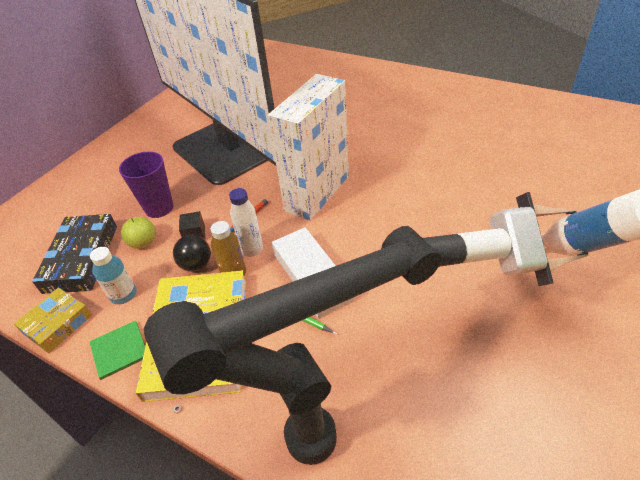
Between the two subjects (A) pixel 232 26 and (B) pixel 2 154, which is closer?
(A) pixel 232 26

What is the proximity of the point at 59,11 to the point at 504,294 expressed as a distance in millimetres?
1075

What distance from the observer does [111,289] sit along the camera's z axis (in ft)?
2.700

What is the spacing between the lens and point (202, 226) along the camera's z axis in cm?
94.4

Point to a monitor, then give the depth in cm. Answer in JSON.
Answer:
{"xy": [215, 80], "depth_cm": 97.1}

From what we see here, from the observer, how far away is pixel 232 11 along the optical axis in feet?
2.572

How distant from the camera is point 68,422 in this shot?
57.26 inches

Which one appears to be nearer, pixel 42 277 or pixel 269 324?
pixel 269 324

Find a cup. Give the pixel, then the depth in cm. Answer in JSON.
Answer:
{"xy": [148, 185], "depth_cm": 93.5}

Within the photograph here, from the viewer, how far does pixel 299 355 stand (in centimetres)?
53.5

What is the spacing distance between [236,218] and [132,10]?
725 millimetres

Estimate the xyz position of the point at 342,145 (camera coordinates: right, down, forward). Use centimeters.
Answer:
(4.5, -18.8, 97.4)

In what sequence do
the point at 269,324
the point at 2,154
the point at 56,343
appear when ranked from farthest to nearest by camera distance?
1. the point at 2,154
2. the point at 56,343
3. the point at 269,324

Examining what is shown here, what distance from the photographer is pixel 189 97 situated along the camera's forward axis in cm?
113.3

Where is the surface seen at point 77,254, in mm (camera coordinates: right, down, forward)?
(-444, 27, 895)

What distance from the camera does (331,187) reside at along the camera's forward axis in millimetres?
995

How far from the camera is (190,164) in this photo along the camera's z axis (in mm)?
1118

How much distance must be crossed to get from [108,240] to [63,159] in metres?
0.357

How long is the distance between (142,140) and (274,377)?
916 mm
